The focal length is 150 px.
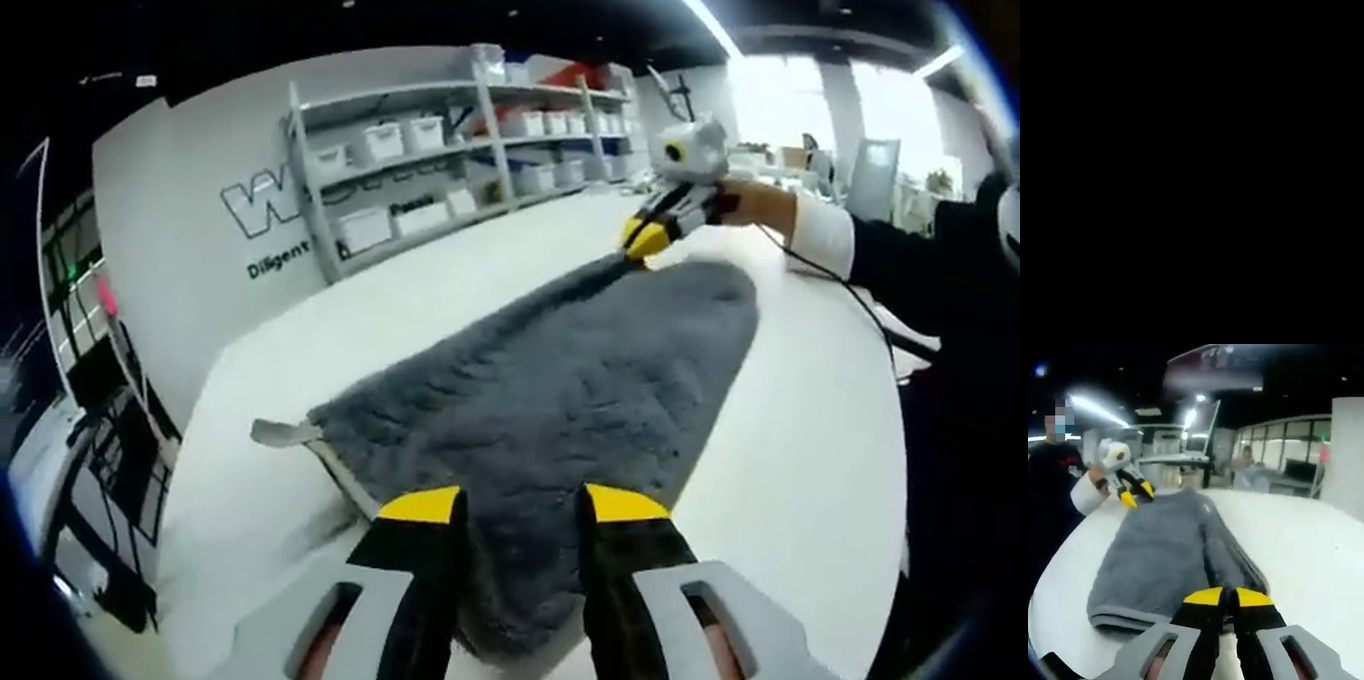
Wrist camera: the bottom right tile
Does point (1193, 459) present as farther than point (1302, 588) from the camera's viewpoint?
Yes

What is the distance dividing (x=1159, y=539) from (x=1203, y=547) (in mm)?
63

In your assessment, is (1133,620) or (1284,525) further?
(1284,525)

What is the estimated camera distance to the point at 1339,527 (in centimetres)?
36.3

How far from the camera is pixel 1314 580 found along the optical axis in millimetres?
163

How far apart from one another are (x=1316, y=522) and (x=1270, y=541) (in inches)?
10.66

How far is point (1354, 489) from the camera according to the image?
4.477 ft

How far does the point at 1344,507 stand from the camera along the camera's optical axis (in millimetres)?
1562

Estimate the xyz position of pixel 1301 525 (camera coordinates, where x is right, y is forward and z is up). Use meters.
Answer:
(0.300, 0.358, -0.038)

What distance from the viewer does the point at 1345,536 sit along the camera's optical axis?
297 millimetres

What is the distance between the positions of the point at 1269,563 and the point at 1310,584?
7.8cm

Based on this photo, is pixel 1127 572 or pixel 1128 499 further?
pixel 1128 499

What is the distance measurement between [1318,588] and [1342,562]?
134 millimetres

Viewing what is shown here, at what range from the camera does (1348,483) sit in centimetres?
145.1

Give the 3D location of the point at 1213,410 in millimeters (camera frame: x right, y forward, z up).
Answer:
(49, 505, 408)

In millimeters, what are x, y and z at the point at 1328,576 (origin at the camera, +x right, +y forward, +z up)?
(216, 163, -110)

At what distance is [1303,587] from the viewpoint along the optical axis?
0.505 feet

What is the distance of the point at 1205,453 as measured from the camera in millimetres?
548

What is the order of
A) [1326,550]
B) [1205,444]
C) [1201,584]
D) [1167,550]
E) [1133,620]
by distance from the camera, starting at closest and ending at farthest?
1. [1133,620]
2. [1201,584]
3. [1167,550]
4. [1326,550]
5. [1205,444]

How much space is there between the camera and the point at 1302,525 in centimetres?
36.3

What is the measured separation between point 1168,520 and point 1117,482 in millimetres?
186

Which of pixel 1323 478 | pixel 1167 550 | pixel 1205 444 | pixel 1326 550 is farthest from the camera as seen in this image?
pixel 1323 478

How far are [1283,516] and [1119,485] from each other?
0.482m
